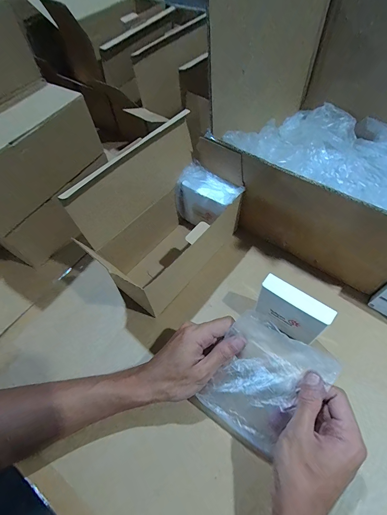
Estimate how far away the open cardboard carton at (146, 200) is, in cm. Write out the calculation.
Edges: (237, 153), (111, 279)
Real size ≈ 25.7 cm
Size in pixels = sqrt((237 - 111)^2 + (279 - 153)^2) = 178 px
Focal length ≈ 270 px
Depth = focal length * real size / size in pixels = 270 * 25.7 / 178 = 39.0 cm
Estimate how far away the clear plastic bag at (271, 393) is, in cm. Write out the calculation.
Edges: (314, 347), (245, 445)
Real size ≈ 13.2 cm
Size in pixels = sqrt((314 - 245)^2 + (445 - 347)^2) = 120 px
Depth = focal length * real size / size in pixels = 270 * 13.2 / 120 = 29.7 cm
